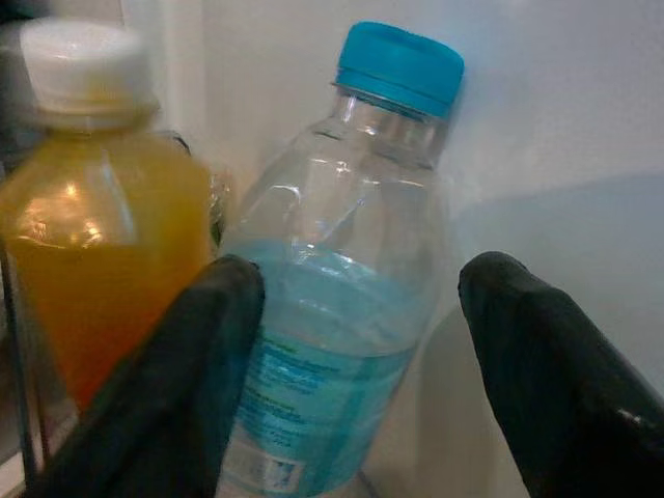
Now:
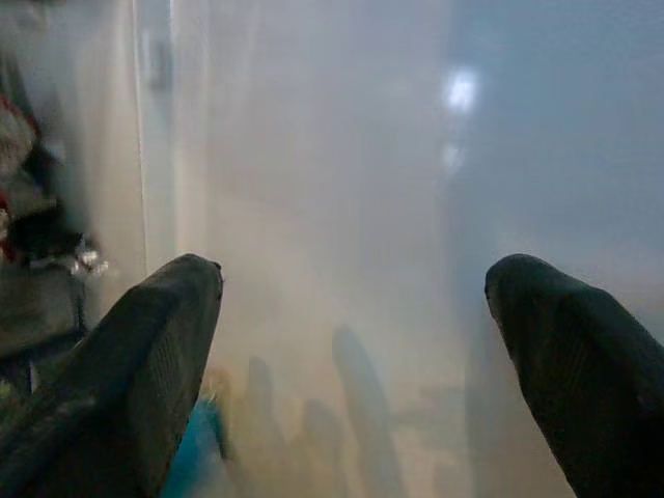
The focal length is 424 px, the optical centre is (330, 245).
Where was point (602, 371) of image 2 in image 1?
on the gripper
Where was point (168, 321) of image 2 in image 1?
on the gripper
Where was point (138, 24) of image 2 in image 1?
out of view
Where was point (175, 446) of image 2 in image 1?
on the gripper
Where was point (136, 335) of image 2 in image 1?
on the gripper
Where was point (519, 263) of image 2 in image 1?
on the gripper
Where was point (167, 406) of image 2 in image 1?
on the gripper
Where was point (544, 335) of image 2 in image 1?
on the gripper
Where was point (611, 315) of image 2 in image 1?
on the gripper
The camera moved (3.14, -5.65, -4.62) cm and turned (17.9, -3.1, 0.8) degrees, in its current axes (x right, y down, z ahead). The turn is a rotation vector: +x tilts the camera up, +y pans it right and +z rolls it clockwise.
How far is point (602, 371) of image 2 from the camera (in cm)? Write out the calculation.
Match in image 1: it moves with the camera, so can't triangulate
Depth by eye ≈ 6.4 cm
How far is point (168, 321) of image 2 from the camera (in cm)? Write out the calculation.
Match in image 1: it moves with the camera, so can't triangulate
Depth by eye ≈ 6.8 cm
